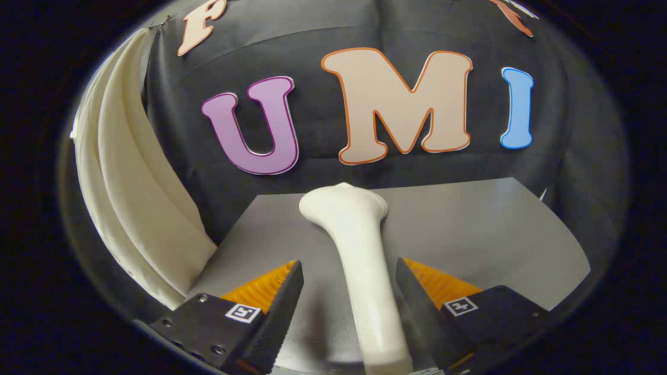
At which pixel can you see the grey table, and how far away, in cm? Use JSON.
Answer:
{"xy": [487, 231], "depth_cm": 22.3}

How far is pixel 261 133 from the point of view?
1.444 ft

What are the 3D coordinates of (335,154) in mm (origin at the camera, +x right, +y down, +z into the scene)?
(4, -91, 456)

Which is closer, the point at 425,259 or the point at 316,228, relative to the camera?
the point at 425,259

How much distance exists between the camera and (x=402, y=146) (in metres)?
0.425

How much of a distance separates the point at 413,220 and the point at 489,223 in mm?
142

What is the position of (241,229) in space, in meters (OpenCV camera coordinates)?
(-0.170, 0.088, 0.312)

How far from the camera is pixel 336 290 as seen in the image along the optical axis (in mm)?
195

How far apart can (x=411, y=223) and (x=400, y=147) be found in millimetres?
232

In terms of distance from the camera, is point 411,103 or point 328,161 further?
point 328,161

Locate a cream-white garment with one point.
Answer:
(132,201)

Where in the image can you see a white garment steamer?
(361, 261)

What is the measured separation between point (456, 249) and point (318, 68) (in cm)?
46.1

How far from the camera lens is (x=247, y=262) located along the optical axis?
24.1 centimetres

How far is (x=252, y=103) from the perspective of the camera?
0.393 meters

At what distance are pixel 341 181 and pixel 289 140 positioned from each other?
180 mm

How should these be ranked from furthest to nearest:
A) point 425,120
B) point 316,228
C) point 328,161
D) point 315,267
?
point 328,161 > point 425,120 > point 316,228 > point 315,267

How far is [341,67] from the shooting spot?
12.83 inches

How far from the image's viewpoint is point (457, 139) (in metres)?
0.396

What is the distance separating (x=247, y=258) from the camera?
250 mm
